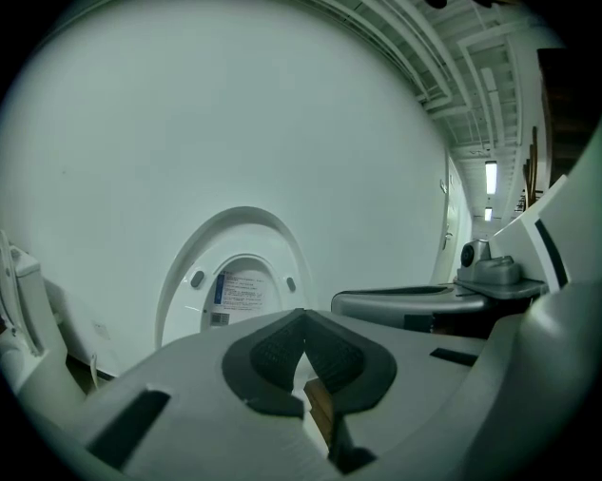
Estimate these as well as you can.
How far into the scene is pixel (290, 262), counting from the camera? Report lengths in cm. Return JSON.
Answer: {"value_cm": 43.7}
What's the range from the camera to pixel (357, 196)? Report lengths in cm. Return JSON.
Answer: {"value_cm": 56.0}
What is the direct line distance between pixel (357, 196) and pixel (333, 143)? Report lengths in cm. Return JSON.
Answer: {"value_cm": 23.6}
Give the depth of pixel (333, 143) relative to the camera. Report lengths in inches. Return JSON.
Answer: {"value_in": 19.4}
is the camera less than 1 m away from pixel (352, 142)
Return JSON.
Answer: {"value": true}
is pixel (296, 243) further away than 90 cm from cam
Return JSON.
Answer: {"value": false}
